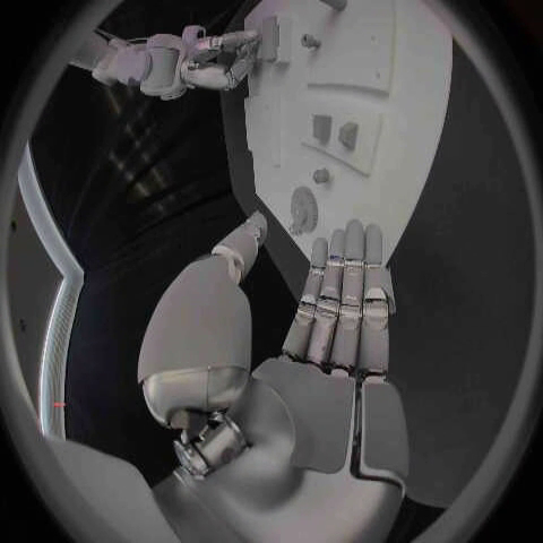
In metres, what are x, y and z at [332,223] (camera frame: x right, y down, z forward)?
(0.075, -0.051, 0.185)

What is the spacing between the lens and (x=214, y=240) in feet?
3.73

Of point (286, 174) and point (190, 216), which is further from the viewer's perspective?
point (190, 216)

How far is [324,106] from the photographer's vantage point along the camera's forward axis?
12.0 centimetres

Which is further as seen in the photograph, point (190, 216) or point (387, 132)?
point (190, 216)

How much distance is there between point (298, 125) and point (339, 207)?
0.10 metres

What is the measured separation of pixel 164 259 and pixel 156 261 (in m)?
0.08

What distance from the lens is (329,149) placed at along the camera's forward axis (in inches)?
5.47

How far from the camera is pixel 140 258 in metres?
1.03

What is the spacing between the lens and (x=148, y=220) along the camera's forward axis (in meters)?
1.16

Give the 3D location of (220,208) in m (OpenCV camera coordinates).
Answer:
(-0.464, -0.455, 1.268)

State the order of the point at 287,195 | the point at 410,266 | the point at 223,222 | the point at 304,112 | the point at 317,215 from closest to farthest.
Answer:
the point at 410,266 < the point at 304,112 < the point at 317,215 < the point at 287,195 < the point at 223,222

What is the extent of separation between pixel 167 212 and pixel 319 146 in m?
1.54

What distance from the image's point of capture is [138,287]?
900 mm

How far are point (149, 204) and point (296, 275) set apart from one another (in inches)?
57.82

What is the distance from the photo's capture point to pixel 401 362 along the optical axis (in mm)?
159

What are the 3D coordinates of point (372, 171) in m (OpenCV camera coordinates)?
(0.091, -0.075, 0.112)

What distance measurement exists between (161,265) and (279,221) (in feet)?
3.63

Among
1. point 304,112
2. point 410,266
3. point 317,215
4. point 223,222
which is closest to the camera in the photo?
point 410,266

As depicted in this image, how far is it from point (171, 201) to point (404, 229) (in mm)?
1597

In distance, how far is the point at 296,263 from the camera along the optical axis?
344 millimetres

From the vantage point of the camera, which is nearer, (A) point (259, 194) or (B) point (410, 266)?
(B) point (410, 266)

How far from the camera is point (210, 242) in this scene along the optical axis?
1.13 m
